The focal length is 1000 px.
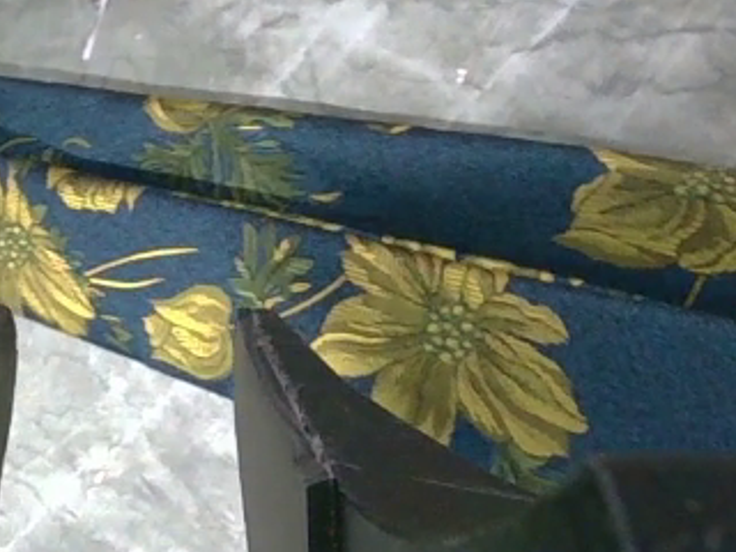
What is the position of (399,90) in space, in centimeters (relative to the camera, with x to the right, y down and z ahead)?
(0.5, -3.2, 17.7)

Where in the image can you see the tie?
(456,281)

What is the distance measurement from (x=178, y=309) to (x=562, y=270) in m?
0.068

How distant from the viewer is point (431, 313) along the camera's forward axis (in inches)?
6.46

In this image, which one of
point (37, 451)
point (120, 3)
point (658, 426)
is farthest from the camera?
point (37, 451)

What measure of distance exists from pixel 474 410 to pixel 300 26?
0.075 meters

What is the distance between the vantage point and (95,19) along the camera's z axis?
0.652 ft

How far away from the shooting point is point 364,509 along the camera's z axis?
0.073 metres

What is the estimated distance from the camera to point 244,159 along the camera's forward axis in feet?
0.599

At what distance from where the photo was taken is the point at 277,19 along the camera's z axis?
0.603 feet

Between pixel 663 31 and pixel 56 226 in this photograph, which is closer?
pixel 663 31

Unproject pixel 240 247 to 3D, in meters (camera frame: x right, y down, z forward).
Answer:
(-0.023, -0.005, 0.177)

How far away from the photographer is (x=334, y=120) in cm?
17.7

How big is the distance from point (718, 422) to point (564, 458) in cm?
2.1

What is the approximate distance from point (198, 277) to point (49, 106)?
51mm

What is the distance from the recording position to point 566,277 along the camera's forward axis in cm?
16.5

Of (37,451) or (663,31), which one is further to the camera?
(37,451)

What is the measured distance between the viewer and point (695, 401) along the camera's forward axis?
150mm
